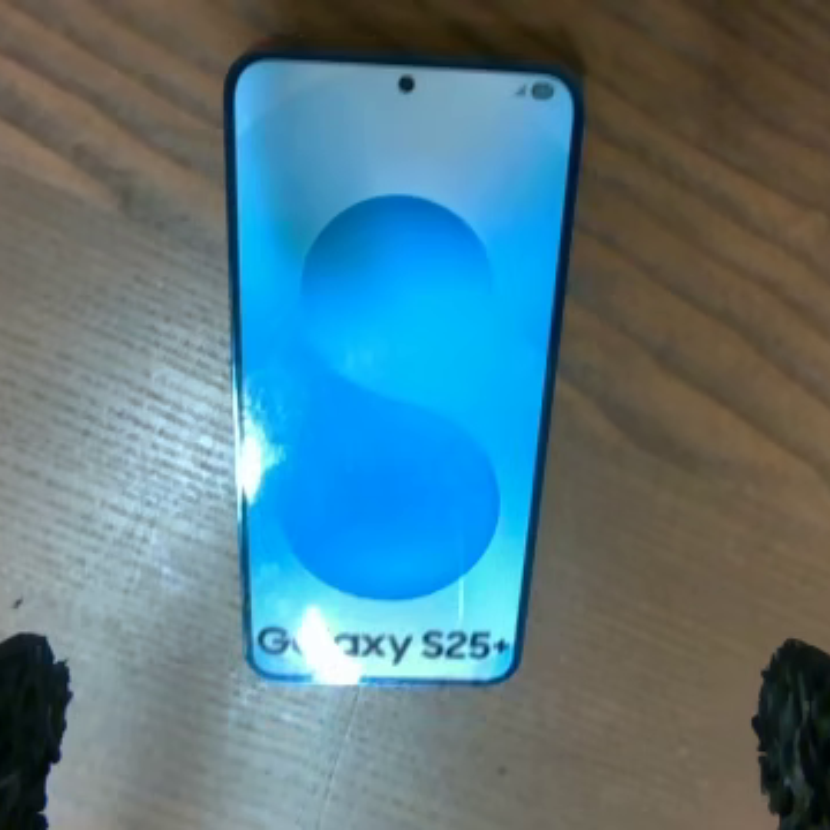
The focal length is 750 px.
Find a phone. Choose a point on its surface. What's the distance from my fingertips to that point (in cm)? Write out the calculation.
Where the fingertips would meet: at (411, 681), depth ≈ 9.5 cm
Phone: at (404, 157), depth ≈ 15.9 cm
Ahead = object depth - fingertip depth = 15.9 - 9.5 = 6.4 cm
Right of the fingertips ≈ -0.2 cm
Down from the fingertips ≈ -8.9 cm
Distance = √(ahead² + right² + down²) = √(6.4² + (-0.2)² + (-8.9)²) = 11.0 cm
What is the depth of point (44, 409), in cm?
18.4
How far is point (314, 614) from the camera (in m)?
0.199
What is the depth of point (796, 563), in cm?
21.0
